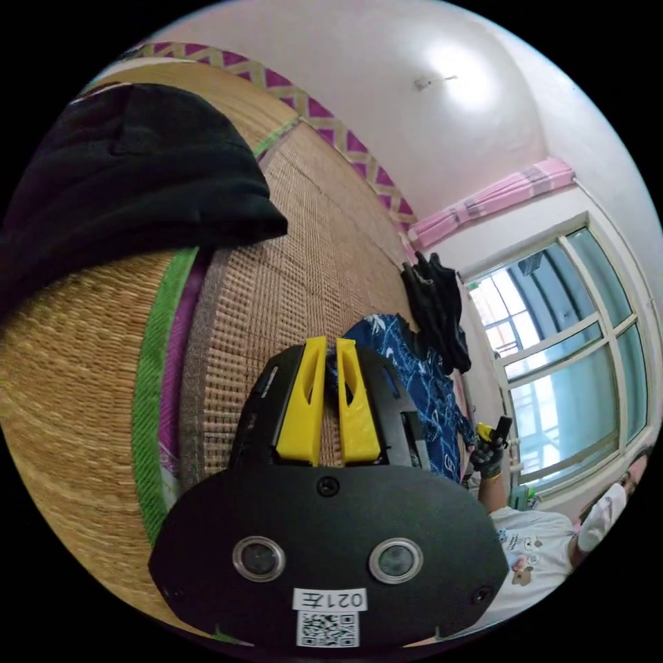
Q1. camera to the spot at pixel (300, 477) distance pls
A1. ~48 mm

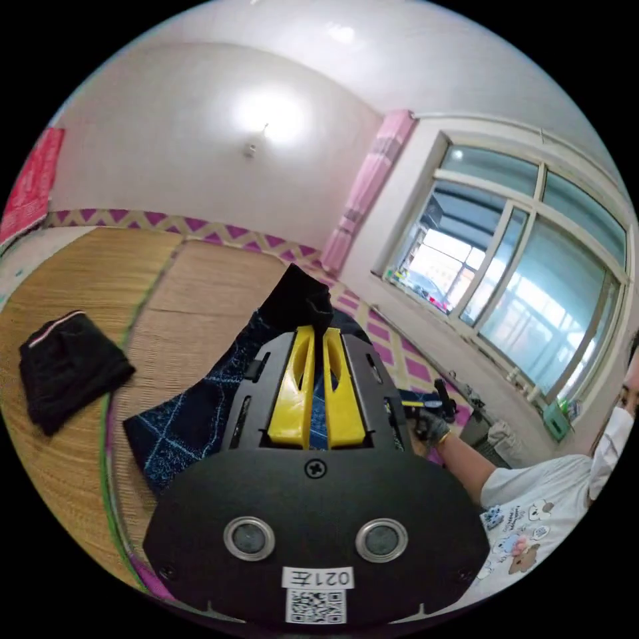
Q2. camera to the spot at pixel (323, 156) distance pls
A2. ~1466 mm

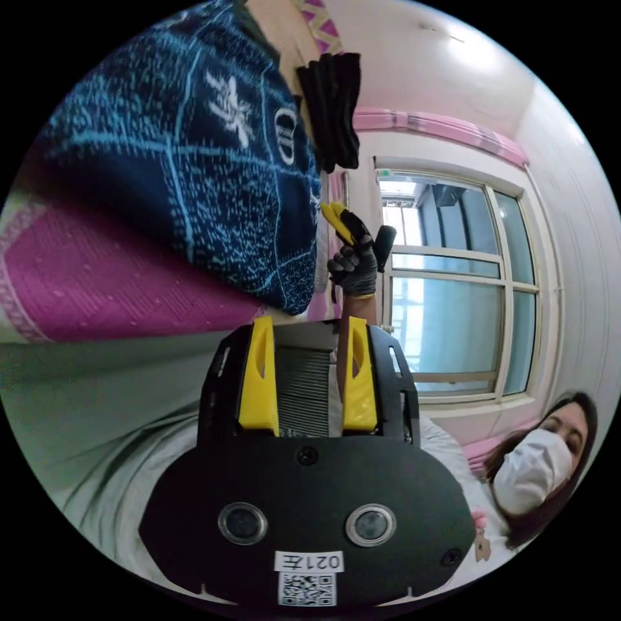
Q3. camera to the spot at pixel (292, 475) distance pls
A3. ~41 mm

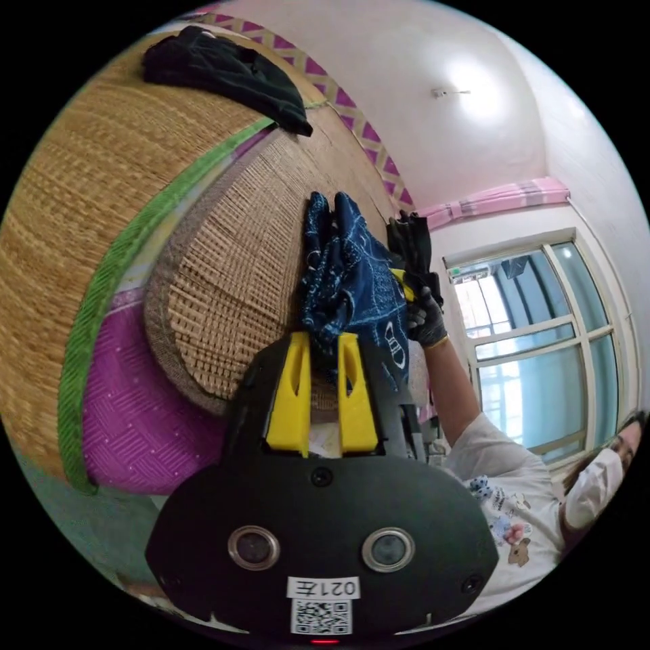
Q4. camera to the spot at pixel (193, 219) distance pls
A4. ~117 mm

